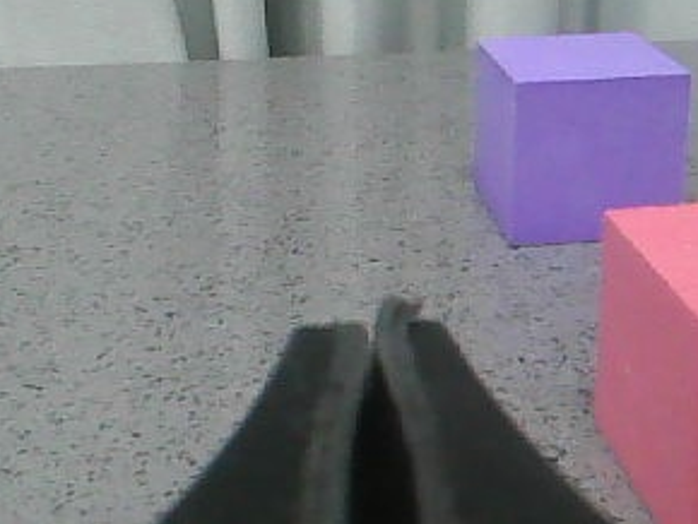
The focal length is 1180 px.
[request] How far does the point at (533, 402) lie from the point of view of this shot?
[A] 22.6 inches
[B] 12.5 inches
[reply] B
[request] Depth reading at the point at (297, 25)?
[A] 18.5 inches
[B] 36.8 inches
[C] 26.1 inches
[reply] C
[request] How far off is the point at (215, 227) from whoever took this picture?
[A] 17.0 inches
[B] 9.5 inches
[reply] A
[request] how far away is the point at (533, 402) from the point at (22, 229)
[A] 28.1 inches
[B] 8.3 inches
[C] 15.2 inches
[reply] B
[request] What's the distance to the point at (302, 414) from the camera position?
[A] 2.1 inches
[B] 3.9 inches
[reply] B
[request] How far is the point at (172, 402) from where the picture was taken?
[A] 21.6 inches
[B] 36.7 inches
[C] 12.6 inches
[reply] C
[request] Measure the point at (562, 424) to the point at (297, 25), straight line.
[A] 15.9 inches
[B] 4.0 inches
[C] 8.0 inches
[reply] A
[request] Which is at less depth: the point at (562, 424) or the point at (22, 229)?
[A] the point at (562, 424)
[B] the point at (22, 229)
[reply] A
